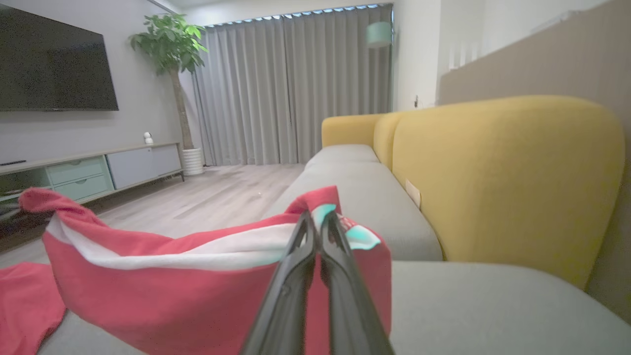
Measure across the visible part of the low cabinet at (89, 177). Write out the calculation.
Physical size ~ 36.6 cm
Edge pixels: (86, 154), (92, 200)
Size in pixels = sqrt((92 - 86)**2 + (200 - 154)**2) = 46 px
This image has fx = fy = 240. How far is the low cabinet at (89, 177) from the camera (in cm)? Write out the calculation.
Depth = focal length * physical size / size in pixels = 240 * 36.6 / 46 = 191.0 cm
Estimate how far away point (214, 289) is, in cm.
11.6
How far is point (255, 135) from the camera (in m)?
3.882
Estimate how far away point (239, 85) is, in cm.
367.9
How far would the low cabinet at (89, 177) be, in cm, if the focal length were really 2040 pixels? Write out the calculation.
Depth = focal length * physical size / size in pixels = 2040 * 36.6 / 46 = 1623.1 cm
